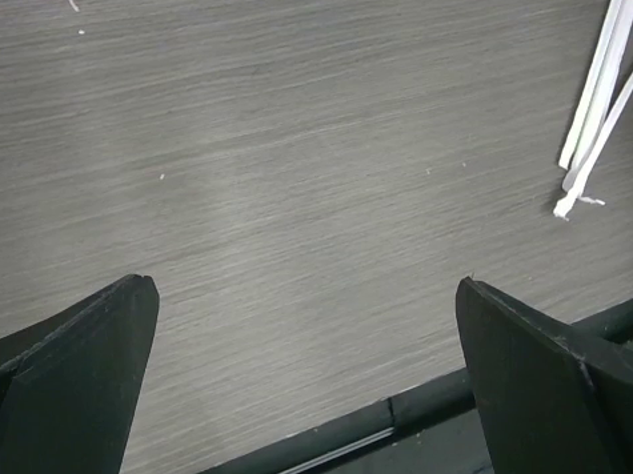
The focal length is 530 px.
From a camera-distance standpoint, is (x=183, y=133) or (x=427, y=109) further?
(x=427, y=109)

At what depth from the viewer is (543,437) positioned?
0.313 feet

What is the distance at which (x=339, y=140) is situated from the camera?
38.9 cm

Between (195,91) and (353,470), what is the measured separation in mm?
322

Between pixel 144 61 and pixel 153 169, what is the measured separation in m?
0.07

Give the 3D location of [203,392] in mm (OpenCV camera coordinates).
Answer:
(-82, 112, 381)

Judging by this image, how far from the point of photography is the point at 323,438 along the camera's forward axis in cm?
43.4

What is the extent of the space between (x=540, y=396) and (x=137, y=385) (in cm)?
9.7

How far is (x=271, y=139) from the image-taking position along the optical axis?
0.37 m

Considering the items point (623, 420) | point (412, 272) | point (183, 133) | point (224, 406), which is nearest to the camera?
point (623, 420)

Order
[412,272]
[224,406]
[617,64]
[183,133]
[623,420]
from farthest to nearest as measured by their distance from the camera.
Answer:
[617,64] > [412,272] > [224,406] > [183,133] > [623,420]

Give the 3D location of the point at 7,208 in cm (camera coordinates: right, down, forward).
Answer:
(-19.2, -1.8, 32.2)

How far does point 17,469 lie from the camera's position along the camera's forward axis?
80mm

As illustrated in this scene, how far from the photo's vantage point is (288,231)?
1.264ft

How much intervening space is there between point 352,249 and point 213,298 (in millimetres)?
111

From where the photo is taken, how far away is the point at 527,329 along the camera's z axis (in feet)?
0.33

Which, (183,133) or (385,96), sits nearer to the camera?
(183,133)

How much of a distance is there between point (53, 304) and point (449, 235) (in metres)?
0.30

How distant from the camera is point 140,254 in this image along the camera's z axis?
35.3 cm

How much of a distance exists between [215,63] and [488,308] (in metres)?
0.29

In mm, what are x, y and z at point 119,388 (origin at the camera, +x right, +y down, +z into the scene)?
(-46, 35, 122)

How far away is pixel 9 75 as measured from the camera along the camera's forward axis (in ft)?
1.02
